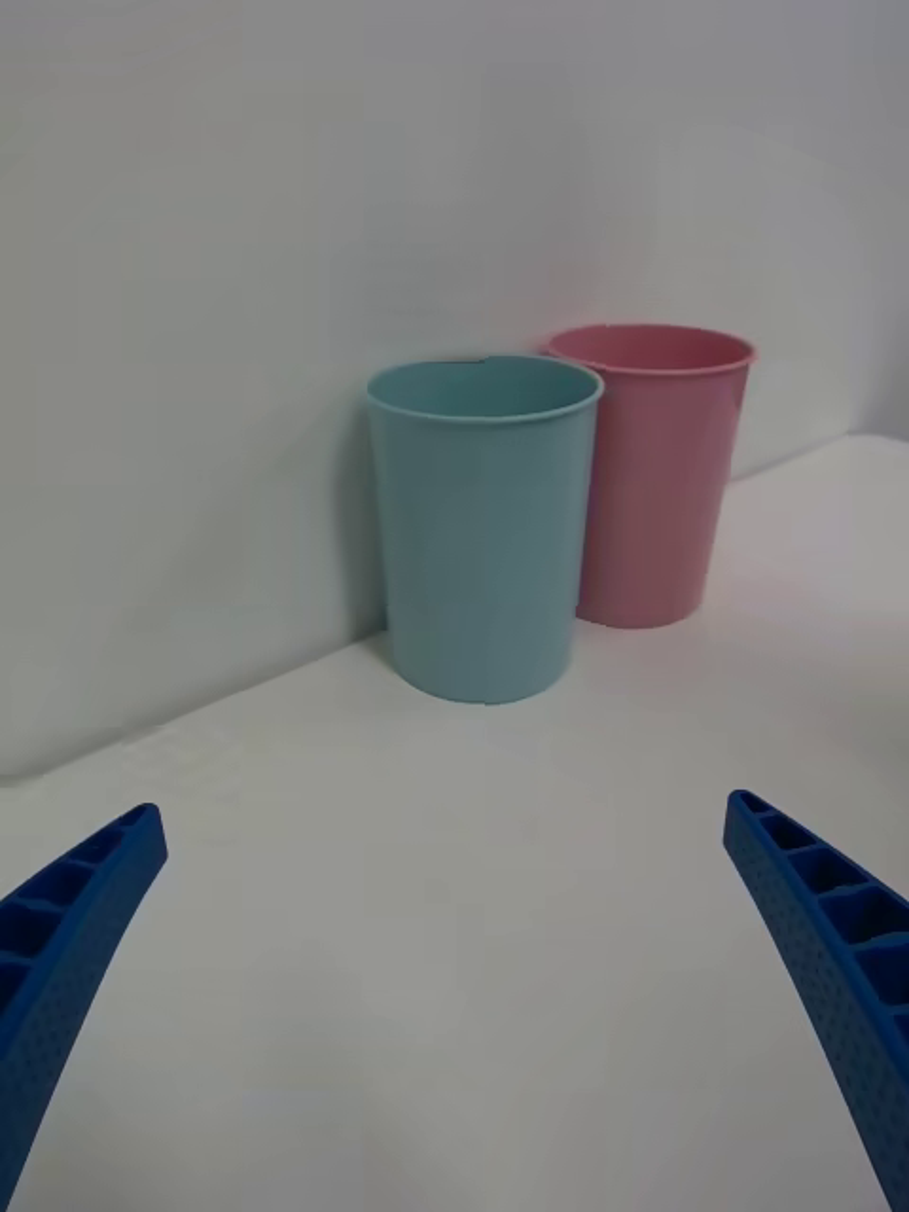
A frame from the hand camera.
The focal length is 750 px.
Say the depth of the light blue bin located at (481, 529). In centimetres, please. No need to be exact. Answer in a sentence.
It's about 49 cm away.
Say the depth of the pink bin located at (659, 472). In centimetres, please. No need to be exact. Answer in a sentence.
It's about 57 cm away.
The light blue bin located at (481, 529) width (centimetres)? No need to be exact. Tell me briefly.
14 cm
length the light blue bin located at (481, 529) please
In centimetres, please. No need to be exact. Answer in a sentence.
It's about 27 cm long.
